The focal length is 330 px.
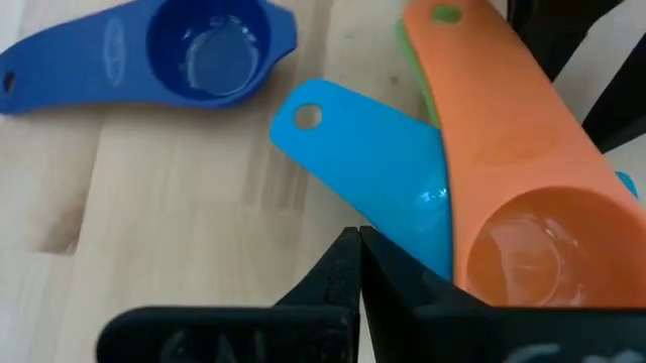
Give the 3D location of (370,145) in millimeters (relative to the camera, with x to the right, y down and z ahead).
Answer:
(14, -12, 103)

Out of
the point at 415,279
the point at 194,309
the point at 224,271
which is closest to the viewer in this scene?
the point at 194,309

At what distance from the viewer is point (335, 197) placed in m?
0.14

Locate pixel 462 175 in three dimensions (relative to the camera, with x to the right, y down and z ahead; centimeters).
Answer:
(3.9, -0.3, 9.3)

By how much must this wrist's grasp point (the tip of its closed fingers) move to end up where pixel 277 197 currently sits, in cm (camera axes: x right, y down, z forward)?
(-3.1, -1.4, 3.1)

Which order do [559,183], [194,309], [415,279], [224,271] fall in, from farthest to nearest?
[224,271] → [559,183] → [415,279] → [194,309]

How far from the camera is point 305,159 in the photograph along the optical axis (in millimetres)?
106

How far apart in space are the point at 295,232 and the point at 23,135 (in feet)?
0.42

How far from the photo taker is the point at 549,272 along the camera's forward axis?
0.10 metres

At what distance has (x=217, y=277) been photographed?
0.14 meters

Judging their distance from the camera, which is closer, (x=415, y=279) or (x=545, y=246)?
(x=415, y=279)

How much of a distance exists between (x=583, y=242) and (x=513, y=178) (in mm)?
32

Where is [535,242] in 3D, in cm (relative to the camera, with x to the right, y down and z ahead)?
(6.6, 1.8, 10.1)

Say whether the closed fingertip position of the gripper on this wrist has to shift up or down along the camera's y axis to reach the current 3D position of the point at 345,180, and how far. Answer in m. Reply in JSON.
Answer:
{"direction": "up", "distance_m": 0.020}

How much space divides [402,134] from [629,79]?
9.4 centimetres

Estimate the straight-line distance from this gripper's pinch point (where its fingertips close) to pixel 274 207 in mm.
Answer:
46

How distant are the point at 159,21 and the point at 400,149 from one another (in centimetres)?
10.7

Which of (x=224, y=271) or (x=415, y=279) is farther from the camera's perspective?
(x=224, y=271)

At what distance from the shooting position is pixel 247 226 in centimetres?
13.9

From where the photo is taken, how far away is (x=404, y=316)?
6.1cm

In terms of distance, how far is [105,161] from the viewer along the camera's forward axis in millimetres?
142

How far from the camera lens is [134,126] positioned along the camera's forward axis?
14.4 centimetres

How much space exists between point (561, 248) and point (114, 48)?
0.17m

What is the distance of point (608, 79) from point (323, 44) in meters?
0.13

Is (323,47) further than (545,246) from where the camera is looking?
Yes

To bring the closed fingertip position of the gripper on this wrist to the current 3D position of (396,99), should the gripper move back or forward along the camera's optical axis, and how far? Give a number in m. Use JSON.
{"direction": "forward", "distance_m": 0.036}

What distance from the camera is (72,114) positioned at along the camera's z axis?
14.4 cm
